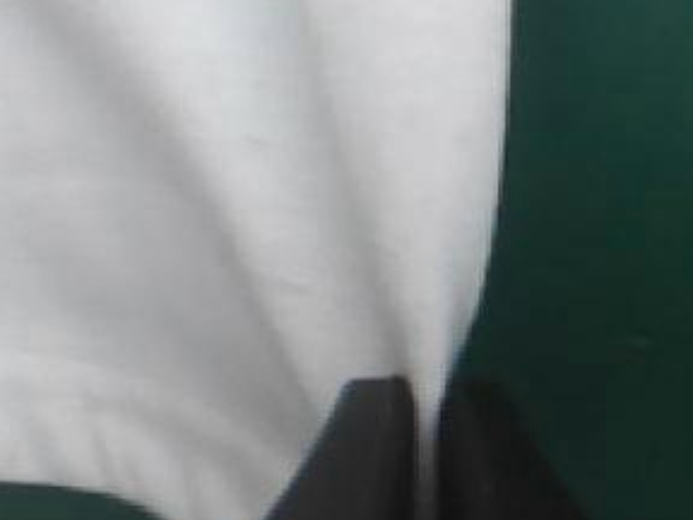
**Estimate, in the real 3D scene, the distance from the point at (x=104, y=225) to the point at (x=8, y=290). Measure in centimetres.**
Roughly 2.2 centimetres.

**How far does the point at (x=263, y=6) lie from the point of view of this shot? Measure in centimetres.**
Around 15.5 centimetres.

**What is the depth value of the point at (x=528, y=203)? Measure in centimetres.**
Roughly 17.0 centimetres.

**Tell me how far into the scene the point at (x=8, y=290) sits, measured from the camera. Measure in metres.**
Maybe 0.191 metres.

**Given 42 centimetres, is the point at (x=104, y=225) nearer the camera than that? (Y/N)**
Y.

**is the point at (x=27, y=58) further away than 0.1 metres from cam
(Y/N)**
Y.

